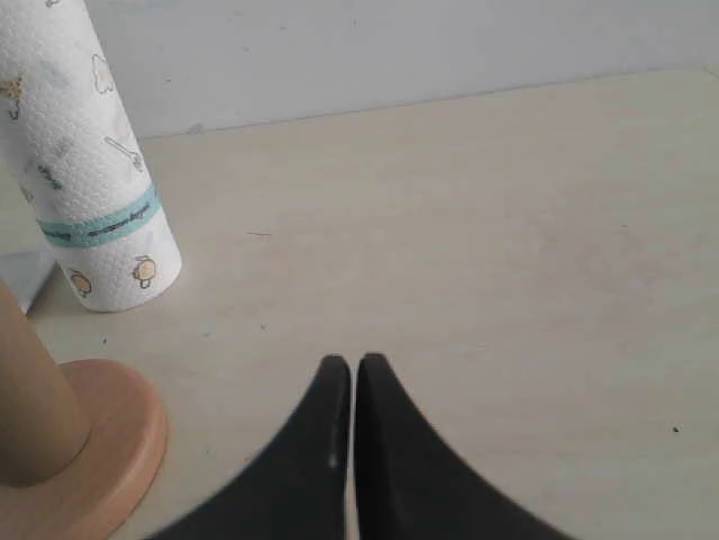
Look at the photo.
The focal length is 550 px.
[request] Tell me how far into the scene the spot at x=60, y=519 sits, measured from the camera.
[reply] approx. 0.268 m
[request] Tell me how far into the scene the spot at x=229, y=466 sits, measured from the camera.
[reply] approx. 0.303 m
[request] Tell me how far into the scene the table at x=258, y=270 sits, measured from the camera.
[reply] approx. 0.443 m
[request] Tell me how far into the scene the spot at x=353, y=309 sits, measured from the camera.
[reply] approx. 0.390 m
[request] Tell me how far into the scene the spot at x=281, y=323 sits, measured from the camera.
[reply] approx. 0.389 m
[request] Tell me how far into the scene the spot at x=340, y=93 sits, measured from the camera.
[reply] approx. 0.662 m
